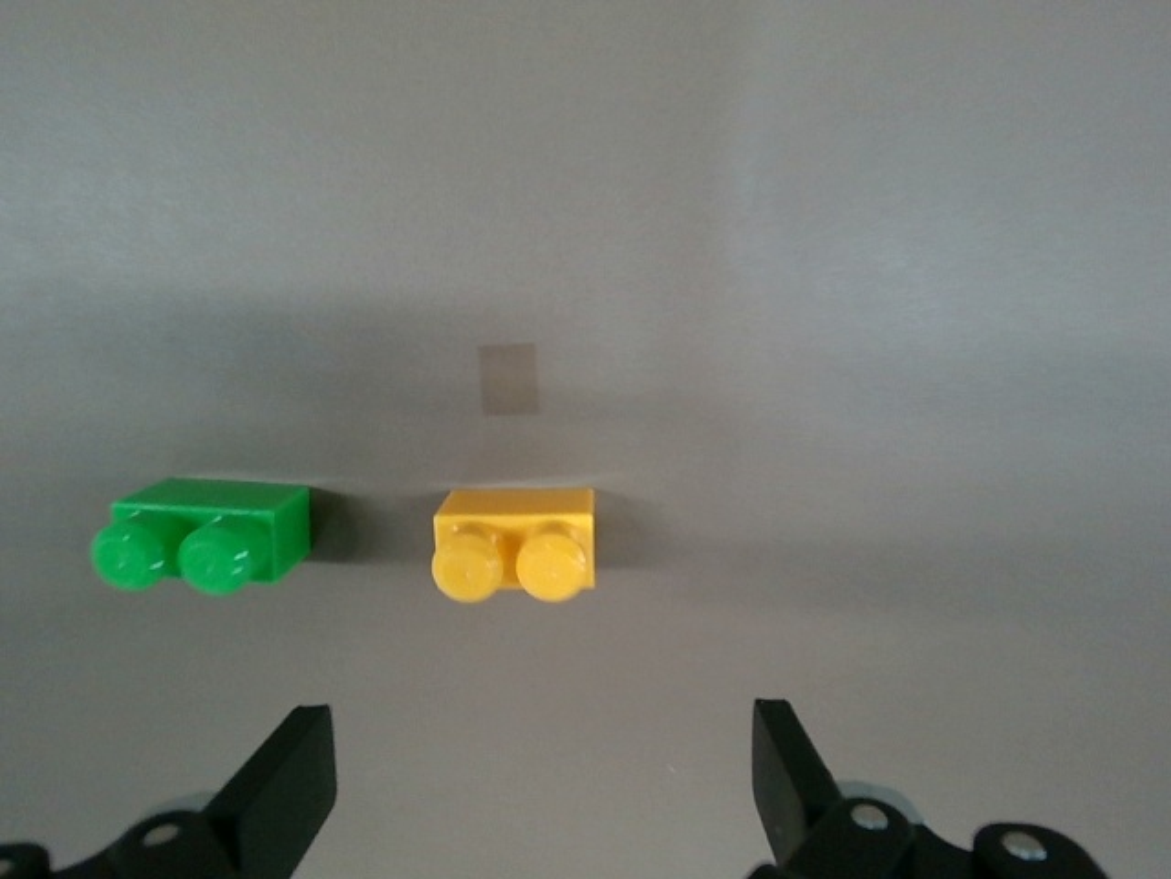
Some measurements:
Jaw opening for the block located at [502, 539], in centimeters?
Approximately 6.0cm.

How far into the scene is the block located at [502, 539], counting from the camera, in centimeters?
It's about 27.9cm away.

